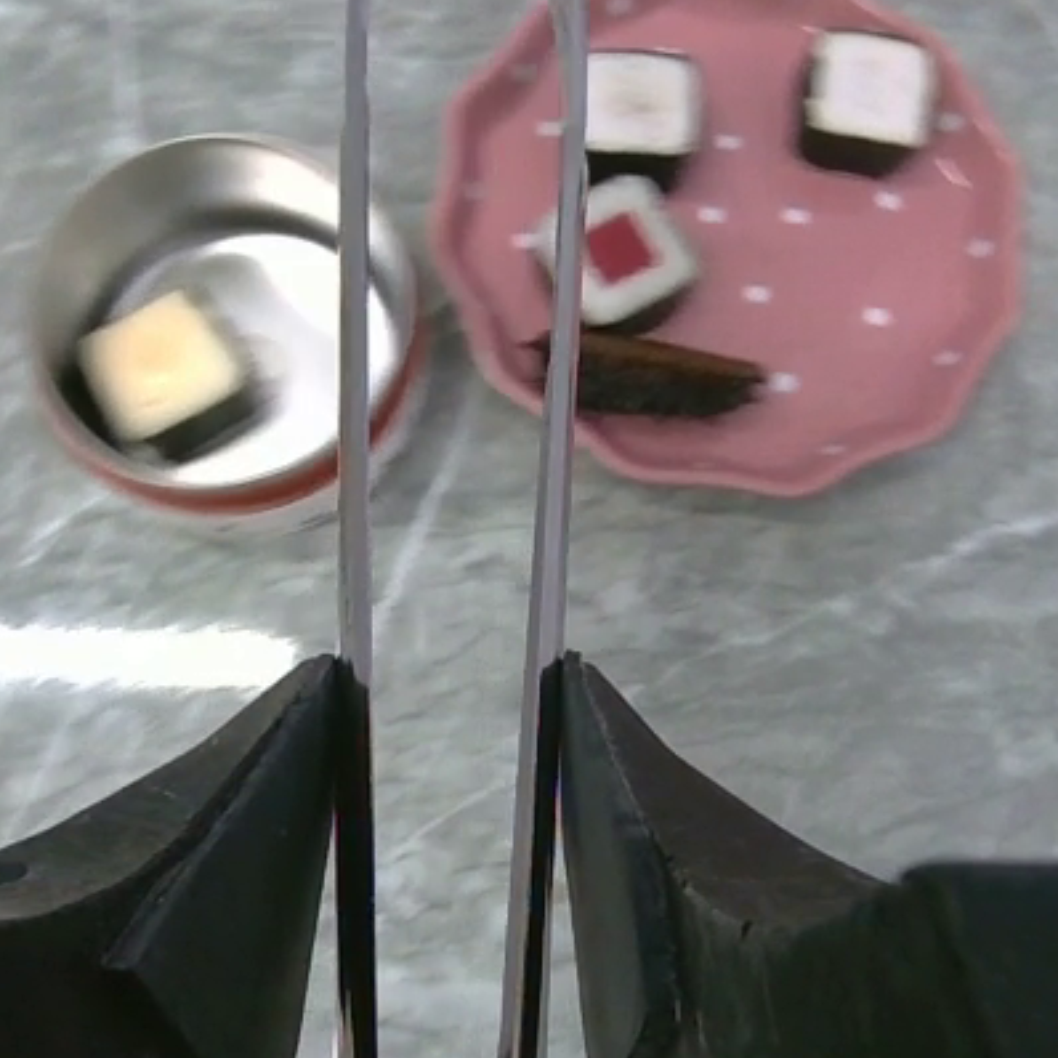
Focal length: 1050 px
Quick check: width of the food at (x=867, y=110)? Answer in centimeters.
4.3cm
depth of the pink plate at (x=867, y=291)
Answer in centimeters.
35.3cm
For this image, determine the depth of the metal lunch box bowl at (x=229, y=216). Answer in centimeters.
33.8cm
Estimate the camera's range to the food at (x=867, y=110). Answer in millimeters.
342mm
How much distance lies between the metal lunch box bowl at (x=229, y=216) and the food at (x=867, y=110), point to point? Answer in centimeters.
21.2cm
